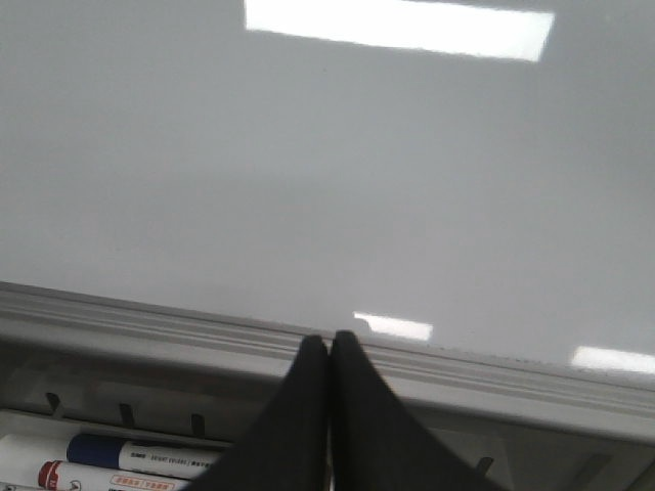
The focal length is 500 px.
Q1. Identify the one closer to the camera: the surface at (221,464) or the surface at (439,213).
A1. surface at (221,464)

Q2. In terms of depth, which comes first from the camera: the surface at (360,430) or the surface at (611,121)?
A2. surface at (360,430)

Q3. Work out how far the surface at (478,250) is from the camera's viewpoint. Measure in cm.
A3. 17.8

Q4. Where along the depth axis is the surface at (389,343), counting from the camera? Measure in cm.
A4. 17.6

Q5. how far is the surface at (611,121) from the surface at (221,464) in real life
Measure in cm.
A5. 17.4

